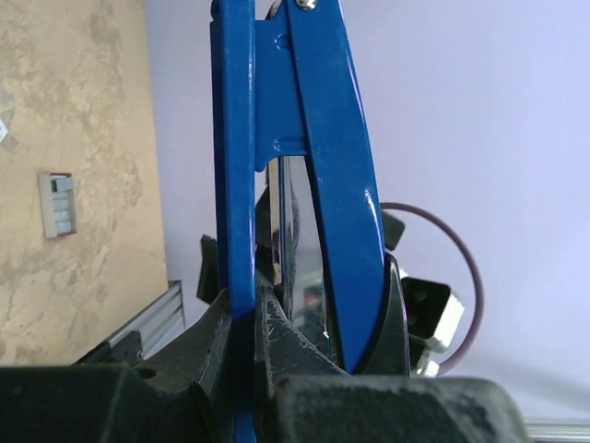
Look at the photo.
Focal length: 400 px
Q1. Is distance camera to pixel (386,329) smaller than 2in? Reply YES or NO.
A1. NO

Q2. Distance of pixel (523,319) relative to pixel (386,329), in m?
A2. about 0.735m

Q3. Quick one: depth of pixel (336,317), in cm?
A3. about 12.7cm

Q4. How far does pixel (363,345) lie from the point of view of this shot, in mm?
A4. about 128mm

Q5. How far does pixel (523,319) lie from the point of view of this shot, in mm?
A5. about 739mm

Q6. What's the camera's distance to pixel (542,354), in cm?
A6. about 74.7cm

